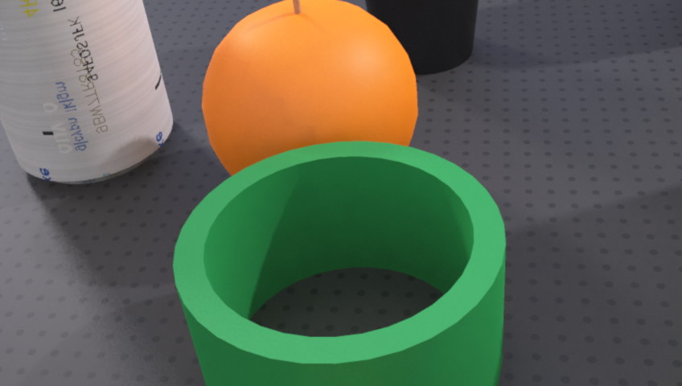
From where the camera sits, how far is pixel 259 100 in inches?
10.93

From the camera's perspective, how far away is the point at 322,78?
0.904ft

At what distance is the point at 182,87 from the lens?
408mm

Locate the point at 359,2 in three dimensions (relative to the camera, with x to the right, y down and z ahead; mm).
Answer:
(10, -105, 462)

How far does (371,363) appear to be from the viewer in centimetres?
20.0

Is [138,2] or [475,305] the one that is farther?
[138,2]

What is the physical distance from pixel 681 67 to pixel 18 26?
280mm

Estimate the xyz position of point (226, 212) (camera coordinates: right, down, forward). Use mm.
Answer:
(-34, 6, 253)

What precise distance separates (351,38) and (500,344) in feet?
0.370

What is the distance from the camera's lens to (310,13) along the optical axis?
0.953 ft

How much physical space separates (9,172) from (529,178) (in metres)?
0.220

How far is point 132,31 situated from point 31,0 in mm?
42

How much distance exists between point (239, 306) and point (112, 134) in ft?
0.346

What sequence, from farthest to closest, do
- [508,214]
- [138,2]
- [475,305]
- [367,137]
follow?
[138,2] > [508,214] > [367,137] > [475,305]

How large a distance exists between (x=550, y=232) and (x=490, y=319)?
0.287 feet

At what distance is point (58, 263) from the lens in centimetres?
31.3

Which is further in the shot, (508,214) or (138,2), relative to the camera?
(138,2)

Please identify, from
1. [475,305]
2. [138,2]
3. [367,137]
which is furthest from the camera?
[138,2]

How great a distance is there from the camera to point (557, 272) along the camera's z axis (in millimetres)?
284

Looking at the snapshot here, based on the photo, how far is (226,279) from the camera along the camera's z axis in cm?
25.9

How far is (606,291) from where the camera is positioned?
27.5cm

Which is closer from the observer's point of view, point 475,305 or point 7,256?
point 475,305

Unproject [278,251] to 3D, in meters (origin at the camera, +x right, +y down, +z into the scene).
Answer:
(-0.021, 0.019, 0.280)
